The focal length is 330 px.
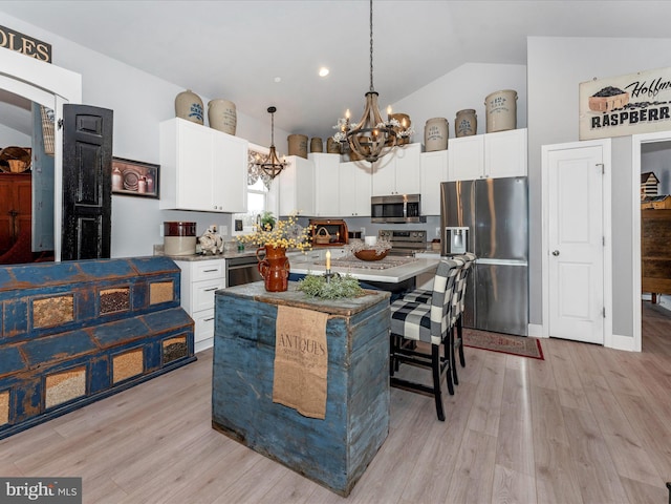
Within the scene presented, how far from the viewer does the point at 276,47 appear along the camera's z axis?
3662 millimetres

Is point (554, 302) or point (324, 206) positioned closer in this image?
point (554, 302)

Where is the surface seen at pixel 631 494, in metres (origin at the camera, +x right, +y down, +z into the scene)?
(1.38, 1.13, 1.55)

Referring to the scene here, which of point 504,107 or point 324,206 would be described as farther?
point 324,206

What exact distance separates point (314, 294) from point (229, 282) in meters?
2.21

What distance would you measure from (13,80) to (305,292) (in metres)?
2.84

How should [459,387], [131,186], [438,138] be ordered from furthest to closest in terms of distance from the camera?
1. [438,138]
2. [131,186]
3. [459,387]

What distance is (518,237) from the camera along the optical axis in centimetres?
386

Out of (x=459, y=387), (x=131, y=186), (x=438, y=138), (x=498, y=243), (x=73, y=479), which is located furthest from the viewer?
(x=438, y=138)

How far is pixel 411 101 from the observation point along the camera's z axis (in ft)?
17.7

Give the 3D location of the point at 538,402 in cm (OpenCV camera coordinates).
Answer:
(145, 108, 239)

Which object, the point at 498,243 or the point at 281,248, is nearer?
the point at 281,248

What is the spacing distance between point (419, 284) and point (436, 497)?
3372 mm

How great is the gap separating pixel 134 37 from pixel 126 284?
2.24 m

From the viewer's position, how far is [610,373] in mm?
2869

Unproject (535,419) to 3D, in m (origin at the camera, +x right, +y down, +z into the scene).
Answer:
(1.31, 1.09, 2.18)

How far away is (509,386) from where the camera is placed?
2633 millimetres

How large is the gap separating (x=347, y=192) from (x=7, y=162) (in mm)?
4102

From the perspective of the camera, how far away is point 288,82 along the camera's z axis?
430cm

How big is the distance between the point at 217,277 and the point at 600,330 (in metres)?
4.12

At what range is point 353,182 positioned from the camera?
555cm

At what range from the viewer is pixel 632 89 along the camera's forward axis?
339 cm

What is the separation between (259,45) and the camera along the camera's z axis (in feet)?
11.7
